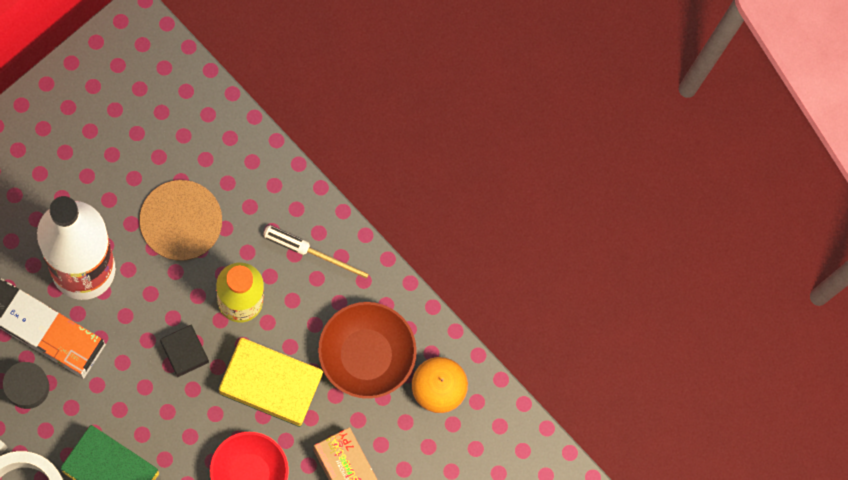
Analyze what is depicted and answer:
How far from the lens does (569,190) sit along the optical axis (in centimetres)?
352.0

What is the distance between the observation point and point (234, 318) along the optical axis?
2719mm

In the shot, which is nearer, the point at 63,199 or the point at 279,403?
the point at 63,199

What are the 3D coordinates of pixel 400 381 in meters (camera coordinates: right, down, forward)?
(-0.028, 0.167, 2.707)

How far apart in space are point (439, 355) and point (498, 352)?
0.71 m

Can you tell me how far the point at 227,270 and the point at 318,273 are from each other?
5.81 inches

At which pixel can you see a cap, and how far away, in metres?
(26, 385), 2.675 metres

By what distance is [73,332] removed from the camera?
2.69m

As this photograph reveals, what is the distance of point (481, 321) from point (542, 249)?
0.482ft

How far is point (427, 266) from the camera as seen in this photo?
3477 mm

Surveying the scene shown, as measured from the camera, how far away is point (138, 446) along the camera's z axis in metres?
2.70

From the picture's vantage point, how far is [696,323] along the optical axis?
11.446 ft

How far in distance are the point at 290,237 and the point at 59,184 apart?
0.937 ft

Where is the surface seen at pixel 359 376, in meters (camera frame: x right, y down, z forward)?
(-0.077, 0.162, 2.733)

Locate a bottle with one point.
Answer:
(76, 248)

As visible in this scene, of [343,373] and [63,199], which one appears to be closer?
[63,199]

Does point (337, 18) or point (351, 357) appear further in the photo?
point (337, 18)

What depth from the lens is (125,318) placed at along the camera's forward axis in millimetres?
2731

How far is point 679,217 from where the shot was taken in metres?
3.52
